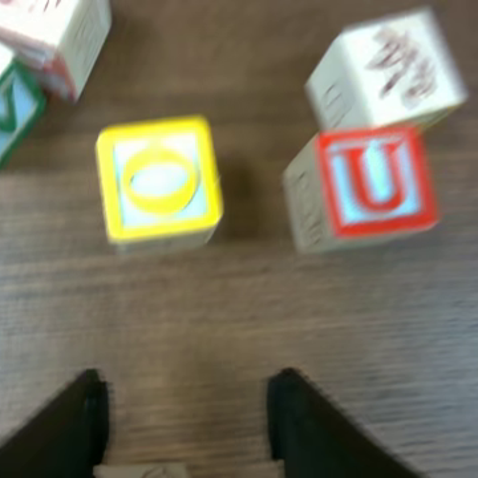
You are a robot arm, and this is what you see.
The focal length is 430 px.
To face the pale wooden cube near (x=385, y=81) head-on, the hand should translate 5.6 cm right and 5.9 cm up.
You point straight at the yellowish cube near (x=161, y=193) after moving 0.7 cm left and 3.4 cm up.
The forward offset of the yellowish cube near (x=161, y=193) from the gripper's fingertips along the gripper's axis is 3.5 cm.
